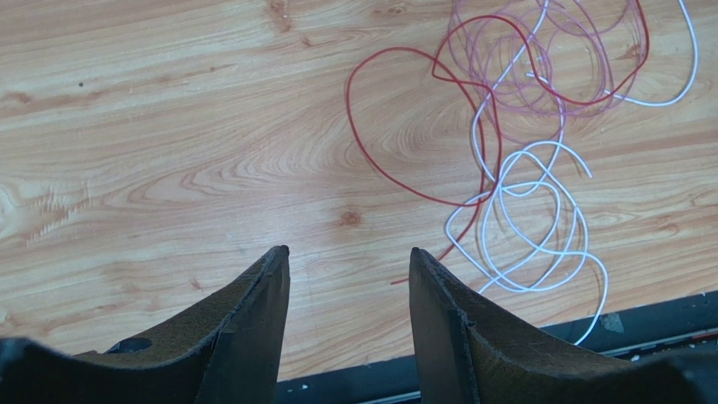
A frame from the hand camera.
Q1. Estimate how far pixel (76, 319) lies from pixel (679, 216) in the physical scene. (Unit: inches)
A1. 19 in

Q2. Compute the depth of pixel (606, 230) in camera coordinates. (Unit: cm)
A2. 37 cm

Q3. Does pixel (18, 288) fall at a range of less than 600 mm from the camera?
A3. yes

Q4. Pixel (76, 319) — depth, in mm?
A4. 355 mm

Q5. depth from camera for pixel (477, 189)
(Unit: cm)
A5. 37 cm

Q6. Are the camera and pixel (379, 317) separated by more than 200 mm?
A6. yes

